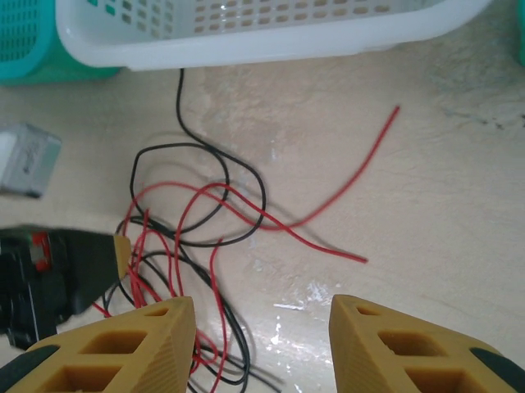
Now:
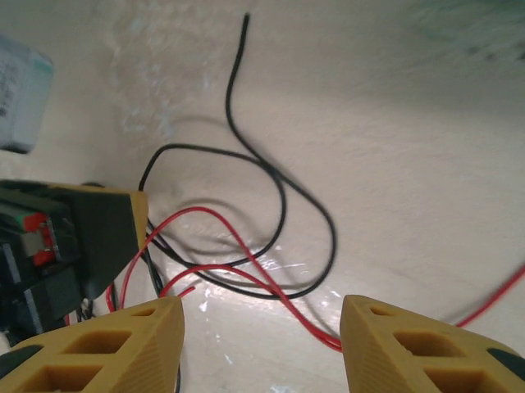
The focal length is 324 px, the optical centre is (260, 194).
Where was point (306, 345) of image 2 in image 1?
hidden
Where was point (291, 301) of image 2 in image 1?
hidden
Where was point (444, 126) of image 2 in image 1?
[469, 180]
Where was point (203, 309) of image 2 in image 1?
[275, 342]
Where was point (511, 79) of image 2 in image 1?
[520, 142]
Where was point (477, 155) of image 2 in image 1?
[501, 203]
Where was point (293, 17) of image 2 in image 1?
[340, 105]
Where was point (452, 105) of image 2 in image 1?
[474, 164]
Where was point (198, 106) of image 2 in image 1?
[267, 173]
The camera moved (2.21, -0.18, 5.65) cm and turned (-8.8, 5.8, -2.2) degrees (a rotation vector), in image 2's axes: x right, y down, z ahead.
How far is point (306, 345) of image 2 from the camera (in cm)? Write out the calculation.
Same point in image 1: hidden, so can't triangulate
Depth ≈ 22.5 cm
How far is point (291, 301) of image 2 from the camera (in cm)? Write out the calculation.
Same point in image 1: hidden, so can't triangulate
Depth ≈ 22.3 cm
